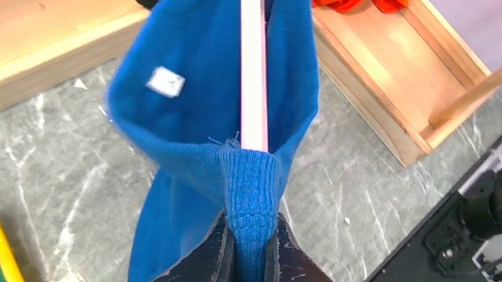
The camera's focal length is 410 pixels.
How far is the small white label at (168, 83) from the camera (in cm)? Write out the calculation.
Physical size ~ 1.5 cm
Endpoints: (152, 75), (181, 90)
Apparent size = sqrt((181 - 152)**2 + (90 - 75)**2) = 33 px
Depth = focal length * physical size / apparent size = 410 * 1.5 / 33 = 18.6 cm
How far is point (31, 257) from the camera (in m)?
0.415
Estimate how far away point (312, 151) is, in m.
0.570
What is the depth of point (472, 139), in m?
0.684
